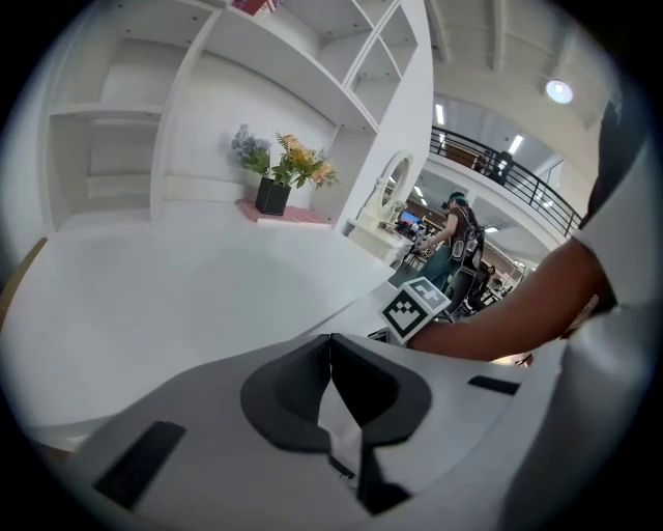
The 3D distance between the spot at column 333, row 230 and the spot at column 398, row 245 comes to 0.70 metres.
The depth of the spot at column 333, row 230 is 0.78 metres.
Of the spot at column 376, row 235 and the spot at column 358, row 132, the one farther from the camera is the spot at column 376, row 235.
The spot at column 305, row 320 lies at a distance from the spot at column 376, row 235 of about 1.08 metres.
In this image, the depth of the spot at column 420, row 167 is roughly 1.87 metres.
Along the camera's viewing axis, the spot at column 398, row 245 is 1.22 metres out.
